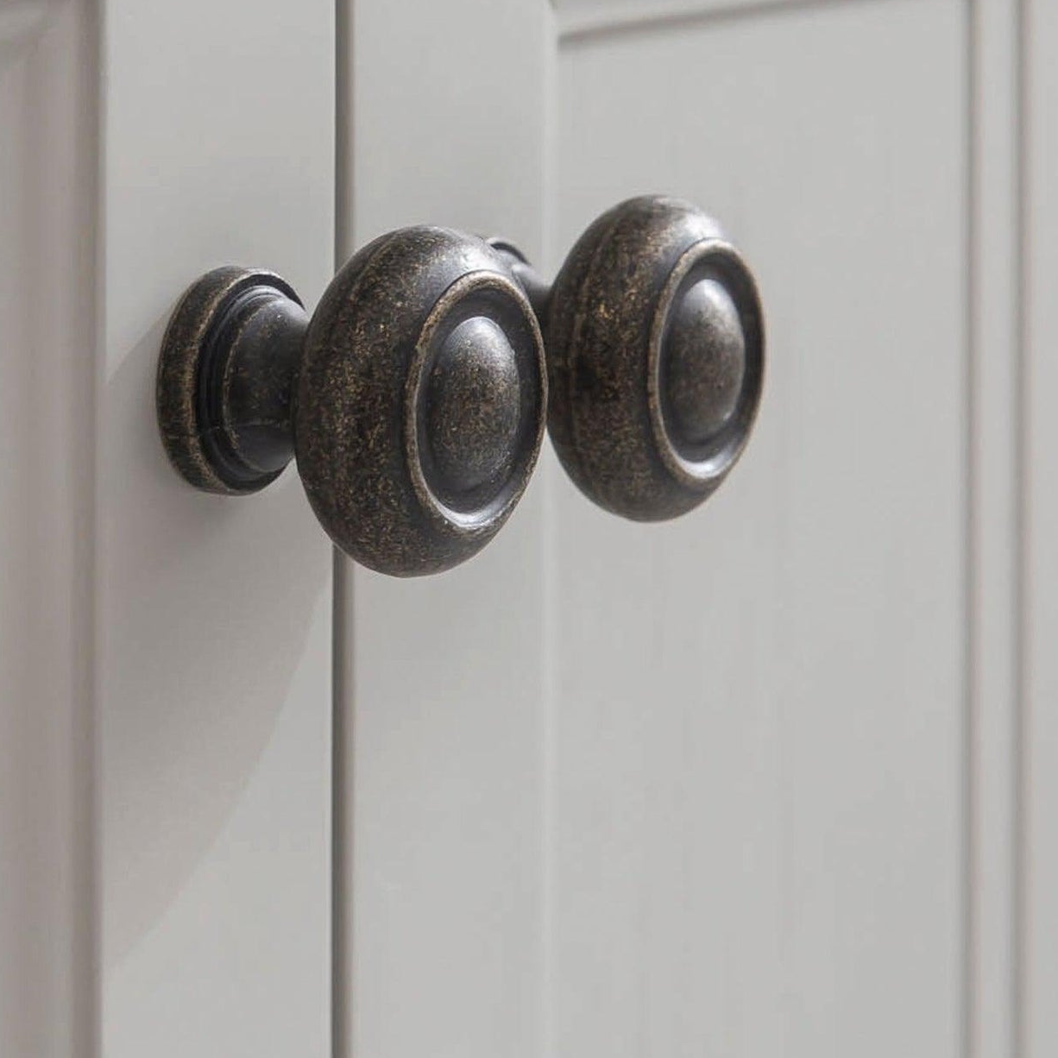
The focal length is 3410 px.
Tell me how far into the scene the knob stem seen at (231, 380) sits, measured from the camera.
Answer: It's 34.0 cm away.
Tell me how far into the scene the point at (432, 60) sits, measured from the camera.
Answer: It's 37.0 cm away.
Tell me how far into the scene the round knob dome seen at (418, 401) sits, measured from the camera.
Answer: It's 32.5 cm away.
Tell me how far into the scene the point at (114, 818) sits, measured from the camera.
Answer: It's 33.8 cm away.
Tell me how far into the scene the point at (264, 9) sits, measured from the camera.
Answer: It's 34.8 cm away.
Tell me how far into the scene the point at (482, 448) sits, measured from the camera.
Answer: It's 33.2 cm away.
